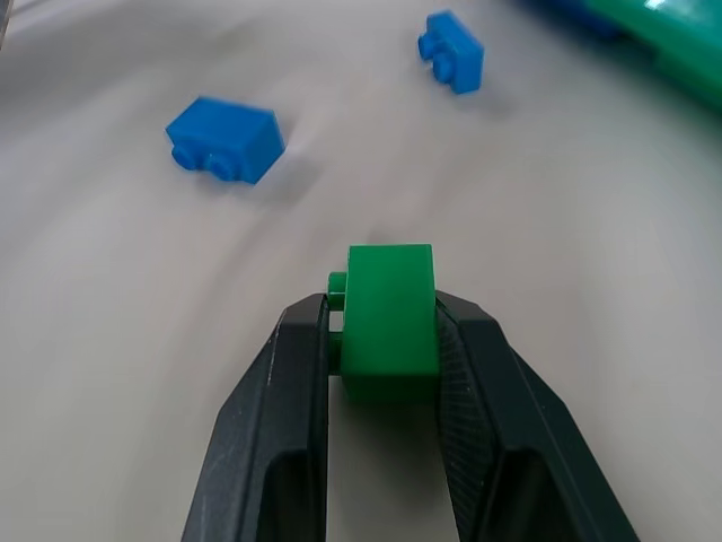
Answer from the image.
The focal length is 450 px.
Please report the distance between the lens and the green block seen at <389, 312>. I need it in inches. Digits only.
3.4
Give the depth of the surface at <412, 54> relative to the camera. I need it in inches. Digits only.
6.9
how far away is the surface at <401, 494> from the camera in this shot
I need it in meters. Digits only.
0.081
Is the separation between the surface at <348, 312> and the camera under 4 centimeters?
No
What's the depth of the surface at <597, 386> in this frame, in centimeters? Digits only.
9.0
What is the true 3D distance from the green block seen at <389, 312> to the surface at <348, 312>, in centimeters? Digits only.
0.8
